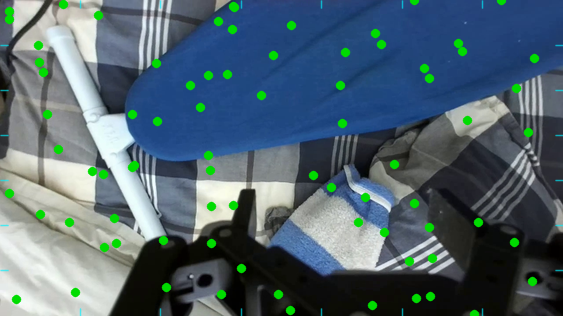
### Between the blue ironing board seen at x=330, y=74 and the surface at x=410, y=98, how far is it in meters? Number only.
0.122

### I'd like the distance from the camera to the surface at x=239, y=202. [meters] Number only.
0.140

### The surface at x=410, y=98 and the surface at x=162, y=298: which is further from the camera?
surface at x=410, y=98

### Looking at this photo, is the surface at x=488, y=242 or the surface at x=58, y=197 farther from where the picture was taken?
surface at x=58, y=197

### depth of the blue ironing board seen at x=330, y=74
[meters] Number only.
0.446

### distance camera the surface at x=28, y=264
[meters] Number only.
0.414

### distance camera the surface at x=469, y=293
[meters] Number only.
0.078

